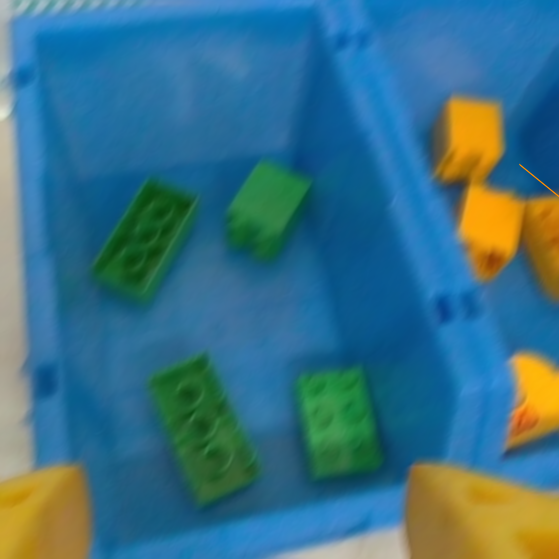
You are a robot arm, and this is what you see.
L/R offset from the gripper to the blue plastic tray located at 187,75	3cm to the left
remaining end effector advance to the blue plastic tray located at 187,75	26cm
